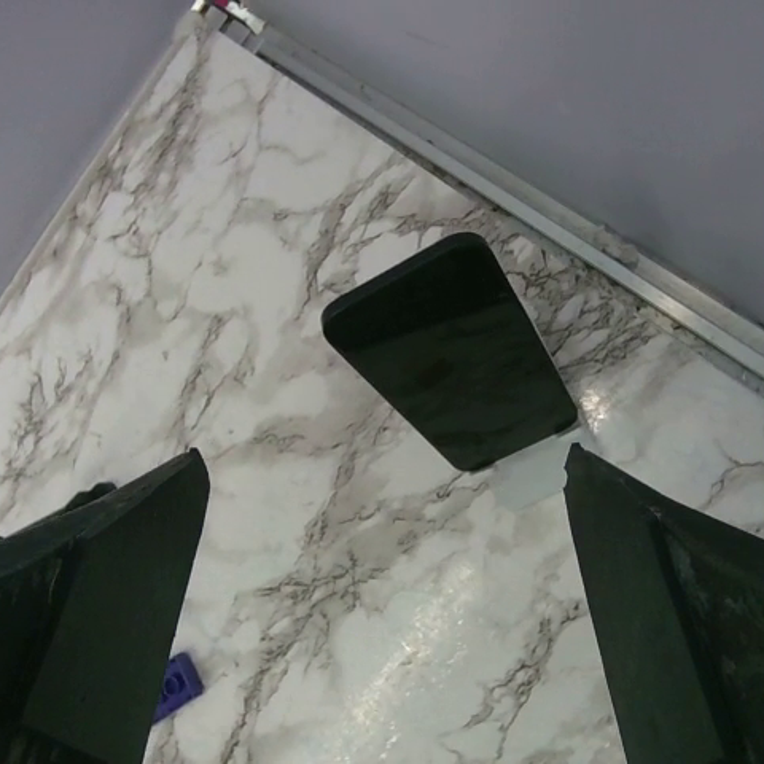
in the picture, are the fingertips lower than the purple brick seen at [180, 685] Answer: no
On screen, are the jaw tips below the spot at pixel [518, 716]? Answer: no
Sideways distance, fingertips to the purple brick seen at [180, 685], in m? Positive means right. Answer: -0.15
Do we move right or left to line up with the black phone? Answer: right
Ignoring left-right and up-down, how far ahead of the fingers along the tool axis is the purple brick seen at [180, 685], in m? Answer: 0.04
